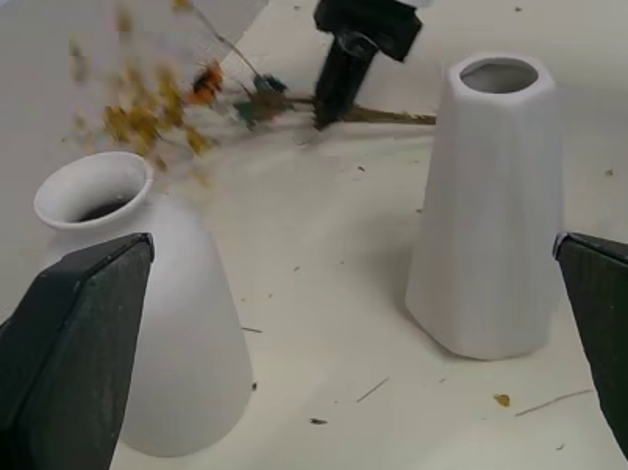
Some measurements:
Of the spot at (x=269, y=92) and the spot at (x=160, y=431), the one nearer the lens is the spot at (x=160, y=431).
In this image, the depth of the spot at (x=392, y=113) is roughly 48.8 cm.
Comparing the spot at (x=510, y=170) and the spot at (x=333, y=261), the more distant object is the spot at (x=333, y=261).
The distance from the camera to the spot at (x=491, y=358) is 31.1 cm.
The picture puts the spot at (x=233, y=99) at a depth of 52.3 cm.
